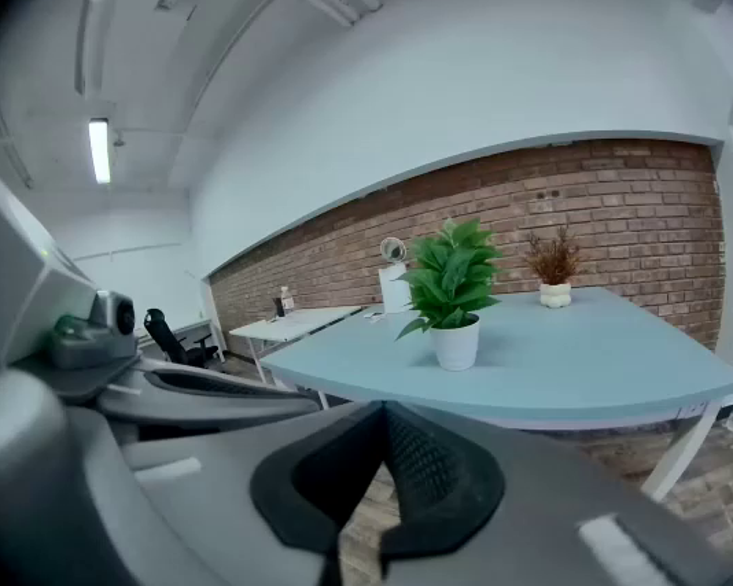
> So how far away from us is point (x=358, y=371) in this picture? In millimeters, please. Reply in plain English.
The depth of point (x=358, y=371) is 457 mm.
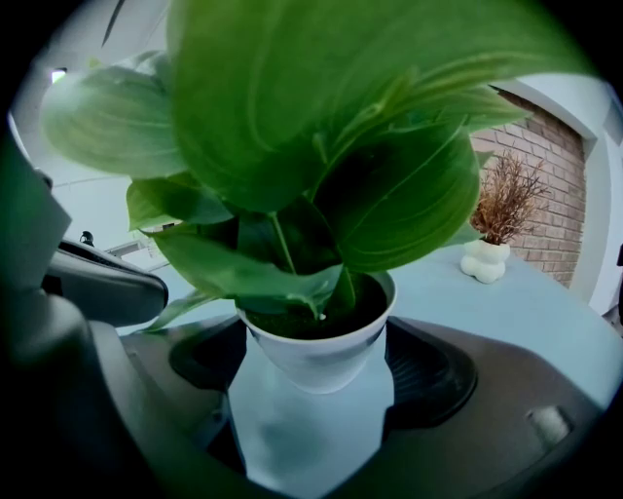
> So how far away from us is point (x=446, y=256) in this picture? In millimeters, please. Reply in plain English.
The depth of point (x=446, y=256) is 312 mm.
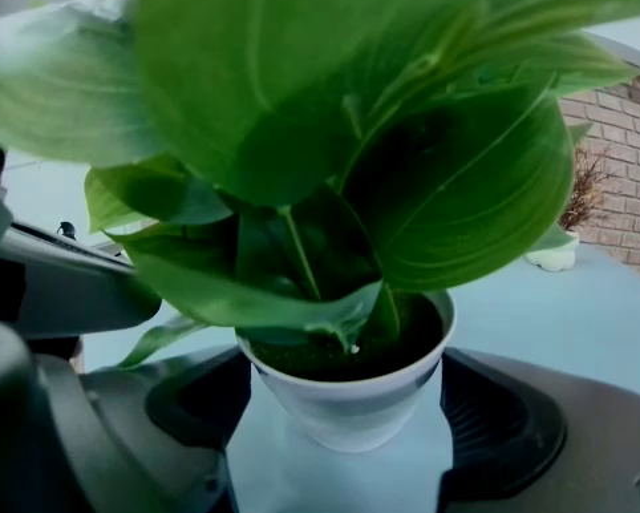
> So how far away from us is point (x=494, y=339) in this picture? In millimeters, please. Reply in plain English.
The depth of point (x=494, y=339) is 143 mm.
